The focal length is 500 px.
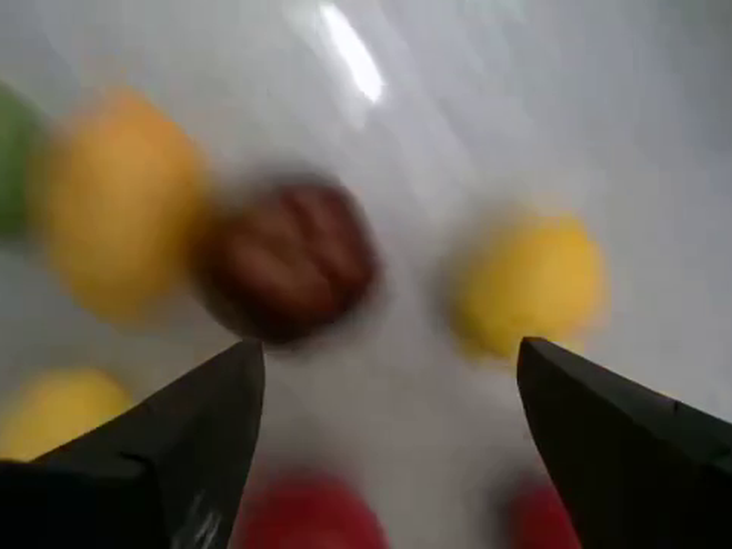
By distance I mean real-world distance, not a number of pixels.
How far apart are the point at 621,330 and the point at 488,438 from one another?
0.085 metres

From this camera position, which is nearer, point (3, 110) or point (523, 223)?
point (3, 110)

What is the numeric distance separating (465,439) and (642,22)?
0.691 feet

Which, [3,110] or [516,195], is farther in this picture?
[516,195]

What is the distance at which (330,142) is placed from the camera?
0.699 feet

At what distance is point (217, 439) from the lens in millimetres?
76

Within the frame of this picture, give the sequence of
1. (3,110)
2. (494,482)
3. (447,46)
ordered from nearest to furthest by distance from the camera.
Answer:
1. (3,110)
2. (447,46)
3. (494,482)

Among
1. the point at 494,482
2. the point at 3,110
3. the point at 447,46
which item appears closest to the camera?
the point at 3,110

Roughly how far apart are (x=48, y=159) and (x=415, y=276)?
154mm

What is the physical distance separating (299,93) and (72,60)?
0.092m

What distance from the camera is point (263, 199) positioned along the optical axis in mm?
158

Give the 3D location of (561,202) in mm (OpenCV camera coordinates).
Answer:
(91, -34, 235)

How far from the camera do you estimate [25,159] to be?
0.164 metres

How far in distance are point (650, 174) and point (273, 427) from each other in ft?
0.706

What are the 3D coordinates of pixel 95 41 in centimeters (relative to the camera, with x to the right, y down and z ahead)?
(-10.8, -9.3, 19.2)

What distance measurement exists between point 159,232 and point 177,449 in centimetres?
11.9

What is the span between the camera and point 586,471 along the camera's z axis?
0.083 metres

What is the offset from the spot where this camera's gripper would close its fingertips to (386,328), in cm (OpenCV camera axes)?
(0.4, 0.6, 12.2)

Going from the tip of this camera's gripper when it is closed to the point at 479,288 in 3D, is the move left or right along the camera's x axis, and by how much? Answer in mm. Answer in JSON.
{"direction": "right", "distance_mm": 41}

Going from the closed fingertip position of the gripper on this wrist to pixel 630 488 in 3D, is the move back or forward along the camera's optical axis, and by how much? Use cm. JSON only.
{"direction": "back", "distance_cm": 3.8}

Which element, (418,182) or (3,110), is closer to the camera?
(3,110)

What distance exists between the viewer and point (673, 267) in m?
0.249

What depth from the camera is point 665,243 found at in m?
0.246

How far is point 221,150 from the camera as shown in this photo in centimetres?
20.7

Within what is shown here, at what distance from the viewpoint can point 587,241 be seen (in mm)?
205

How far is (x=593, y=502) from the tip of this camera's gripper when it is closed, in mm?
46

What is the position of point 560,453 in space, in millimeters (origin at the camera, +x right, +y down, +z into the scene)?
(35, 33, 91)
